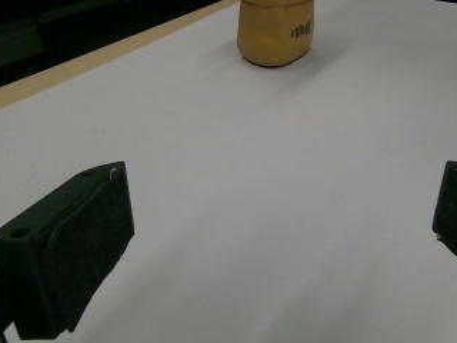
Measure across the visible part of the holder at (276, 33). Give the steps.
Physical size ≈ 7.7 cm
Edge pixels: (237, 33), (312, 33)
Size in pixels = 312 - 237 = 75 px
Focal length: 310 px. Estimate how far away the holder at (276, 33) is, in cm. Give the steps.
Distance = focal length * physical size / size in pixels = 310 * 7.7 / 75 = 31.8 cm
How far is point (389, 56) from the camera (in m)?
0.334
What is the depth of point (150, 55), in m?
0.361
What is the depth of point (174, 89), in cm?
30.3
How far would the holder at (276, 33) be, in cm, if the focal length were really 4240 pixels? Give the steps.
Distance = focal length * physical size / size in pixels = 4240 * 7.7 / 75 = 435.3 cm
